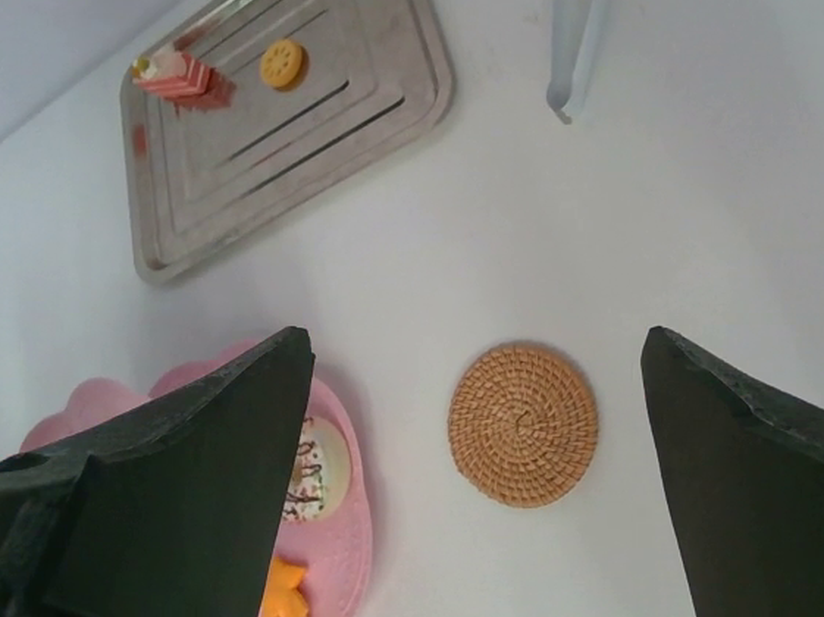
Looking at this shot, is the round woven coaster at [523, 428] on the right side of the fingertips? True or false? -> True.
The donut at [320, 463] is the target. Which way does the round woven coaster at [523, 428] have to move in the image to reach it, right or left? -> Left.
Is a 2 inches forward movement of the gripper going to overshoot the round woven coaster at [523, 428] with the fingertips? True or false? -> False.
